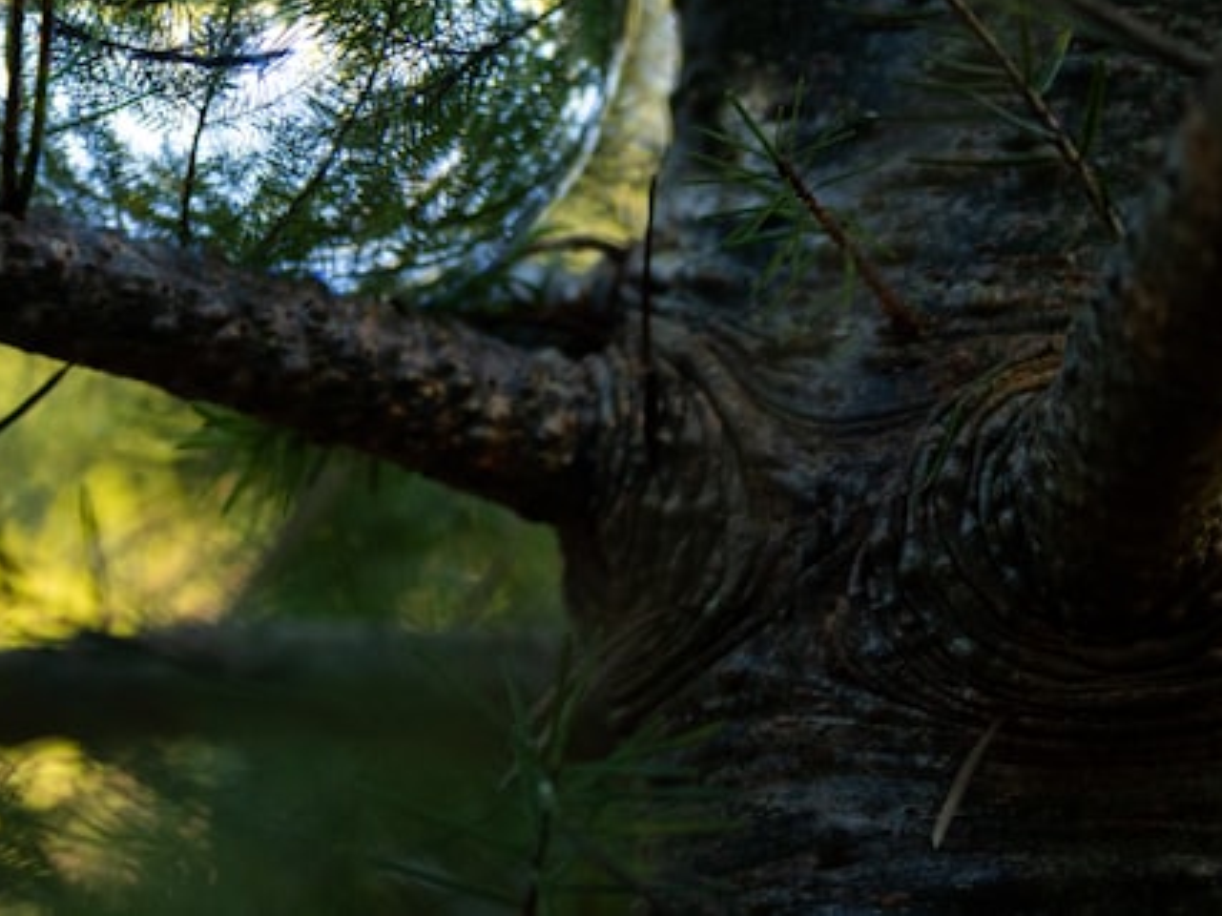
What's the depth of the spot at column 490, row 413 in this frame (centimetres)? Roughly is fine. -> The camera is 46 centimetres from the spot at column 490, row 413.
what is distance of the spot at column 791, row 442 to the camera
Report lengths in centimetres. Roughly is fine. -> Its depth is about 46 centimetres.
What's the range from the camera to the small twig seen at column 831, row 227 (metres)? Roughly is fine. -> The camera is 0.43 metres from the small twig seen at column 831, row 227.
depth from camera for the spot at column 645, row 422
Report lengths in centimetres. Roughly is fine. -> That's 46 centimetres.
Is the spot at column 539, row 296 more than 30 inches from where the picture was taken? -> No
